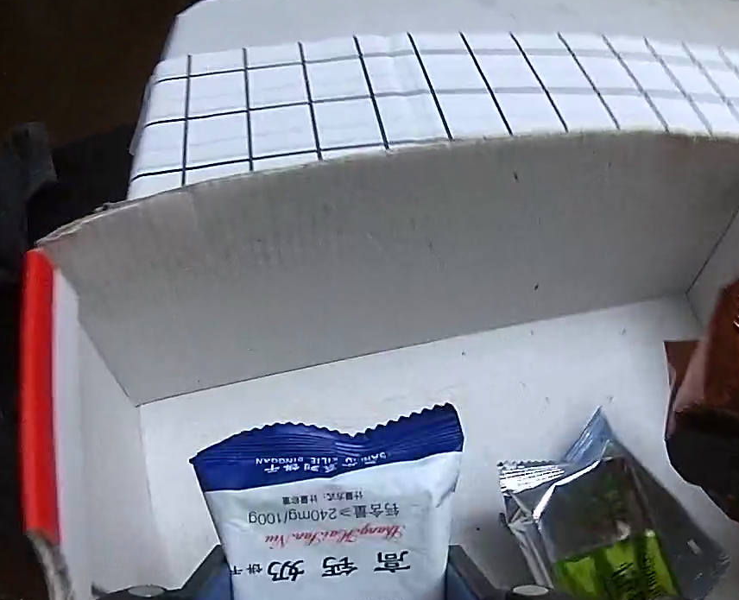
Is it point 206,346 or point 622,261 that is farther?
point 622,261

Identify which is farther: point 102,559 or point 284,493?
point 102,559

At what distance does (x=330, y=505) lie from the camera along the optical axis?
5.46 inches

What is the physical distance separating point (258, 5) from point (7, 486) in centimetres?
58.5

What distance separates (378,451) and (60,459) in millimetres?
85

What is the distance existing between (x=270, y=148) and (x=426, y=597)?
0.950 feet

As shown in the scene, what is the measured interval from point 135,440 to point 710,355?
8.37 inches

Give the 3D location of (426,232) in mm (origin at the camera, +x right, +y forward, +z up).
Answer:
(20, 235, 25)

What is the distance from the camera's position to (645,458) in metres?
0.260

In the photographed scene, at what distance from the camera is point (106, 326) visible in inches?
8.83

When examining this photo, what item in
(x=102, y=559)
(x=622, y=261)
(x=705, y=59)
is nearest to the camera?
(x=102, y=559)

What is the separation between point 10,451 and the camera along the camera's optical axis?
0.622 metres

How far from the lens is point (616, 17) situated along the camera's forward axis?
19.05 inches

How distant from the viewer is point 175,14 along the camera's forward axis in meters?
1.827

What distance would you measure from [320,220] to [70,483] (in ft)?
0.382

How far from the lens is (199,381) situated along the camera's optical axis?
0.880 ft

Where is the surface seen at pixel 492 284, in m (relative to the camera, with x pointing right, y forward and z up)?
(0.051, 0.267, 0.007)

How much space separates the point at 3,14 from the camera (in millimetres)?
1958

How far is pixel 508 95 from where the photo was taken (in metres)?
0.405

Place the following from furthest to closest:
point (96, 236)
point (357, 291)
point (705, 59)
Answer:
point (705, 59) → point (357, 291) → point (96, 236)

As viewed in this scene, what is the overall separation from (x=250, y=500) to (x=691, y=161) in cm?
20.4

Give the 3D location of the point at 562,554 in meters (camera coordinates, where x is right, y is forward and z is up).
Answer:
(0.065, 0.195, -0.082)

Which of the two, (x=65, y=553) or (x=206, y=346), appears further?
(x=206, y=346)
